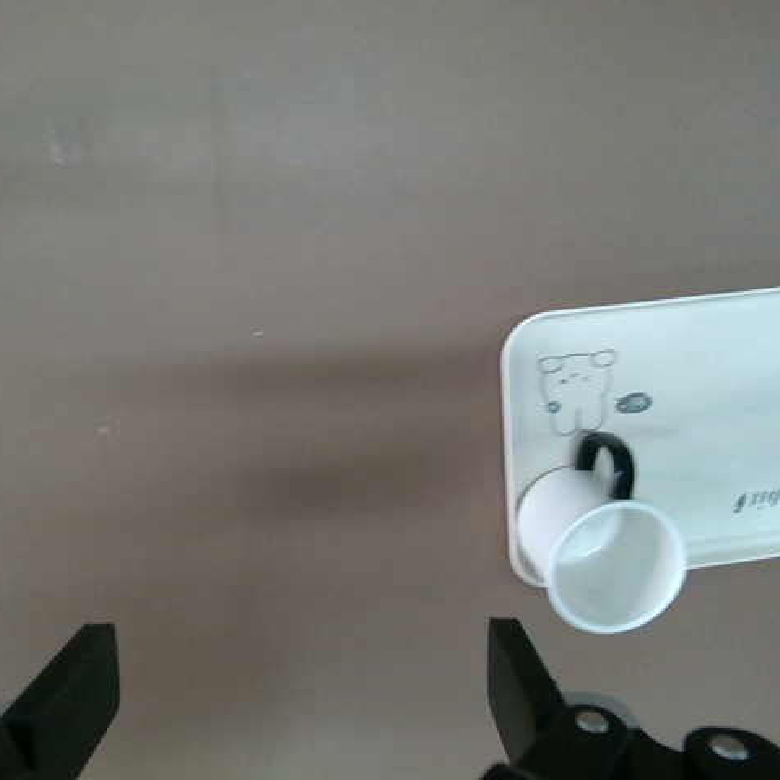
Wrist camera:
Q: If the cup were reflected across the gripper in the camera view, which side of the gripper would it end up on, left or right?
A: Left.
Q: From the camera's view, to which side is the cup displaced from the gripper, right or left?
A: Right.
